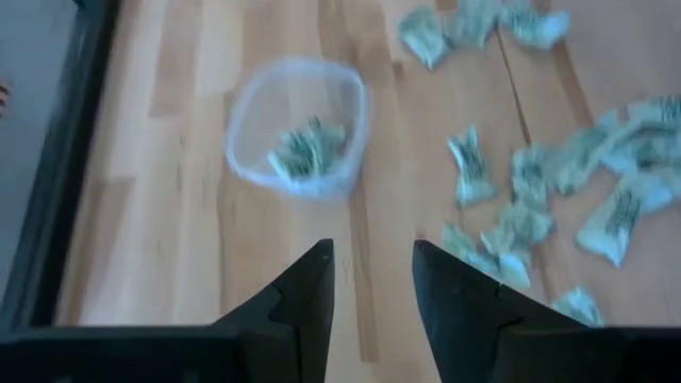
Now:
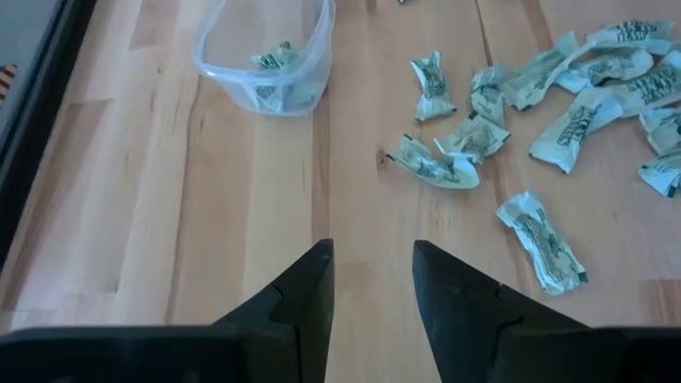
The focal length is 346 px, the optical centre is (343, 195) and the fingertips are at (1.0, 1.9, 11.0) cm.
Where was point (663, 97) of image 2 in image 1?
out of view
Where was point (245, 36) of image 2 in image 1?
[272, 117]
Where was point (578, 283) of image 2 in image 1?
out of view
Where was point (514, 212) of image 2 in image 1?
[565, 308]
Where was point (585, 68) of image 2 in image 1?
[629, 150]
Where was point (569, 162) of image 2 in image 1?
[619, 252]
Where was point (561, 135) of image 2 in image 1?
[608, 223]
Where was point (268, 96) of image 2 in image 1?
[302, 181]
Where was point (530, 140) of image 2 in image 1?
[576, 228]
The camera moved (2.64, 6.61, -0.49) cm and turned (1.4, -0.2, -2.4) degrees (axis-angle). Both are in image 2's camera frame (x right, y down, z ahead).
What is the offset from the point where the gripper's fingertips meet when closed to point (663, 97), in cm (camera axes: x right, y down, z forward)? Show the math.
Same point in image 1: out of view, so can't triangulate
Depth by eye ≈ 20.8 cm
Right of the camera ≈ 19.5 cm
Down from the camera ≈ -6.0 cm
From the fingertips = (right, down, depth) - fingertips = (19.5, -6.0, 20.8) - (1.0, 1.9, 11.0) = (18.5, -7.9, 9.8) cm
Between the fingers? no
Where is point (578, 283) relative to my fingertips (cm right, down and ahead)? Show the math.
Same point in image 1: out of view, so can't triangulate
Depth by eye ≈ 17.8 cm
Right of the camera = (x - centre x) · depth / focal length = (578 - 343) · 17.8 / 346 = 12.1 cm
Down from the camera = (y - centre y) · depth / focal length = (283 - 195) · 17.8 / 346 = 4.5 cm
From the fingertips = (right, down, depth) - fingertips = (12.1, 4.5, 17.8) - (1.0, 1.9, 11.0) = (11.1, 2.6, 6.8) cm
Between the fingers? no
